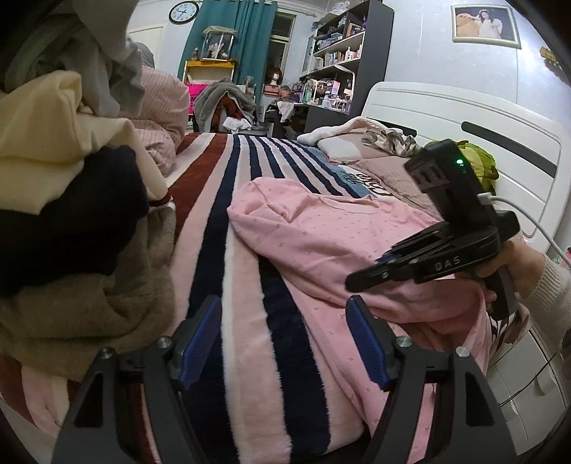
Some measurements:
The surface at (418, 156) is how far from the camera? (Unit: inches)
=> The surface at (418, 156) is at a depth of 6.1 in.
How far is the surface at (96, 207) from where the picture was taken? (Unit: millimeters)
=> The surface at (96, 207) appears at a camera distance of 87 mm.
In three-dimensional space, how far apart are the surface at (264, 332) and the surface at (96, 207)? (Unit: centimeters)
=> A string stretched from the surface at (264, 332) to the surface at (96, 207) would measure 15.5 cm.
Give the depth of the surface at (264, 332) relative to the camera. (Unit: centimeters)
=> The surface at (264, 332) has a depth from the camera of 17.3 cm.
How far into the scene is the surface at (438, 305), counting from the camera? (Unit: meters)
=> From the viewpoint of this photo, the surface at (438, 305) is 0.167 m away.
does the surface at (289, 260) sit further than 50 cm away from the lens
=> nope
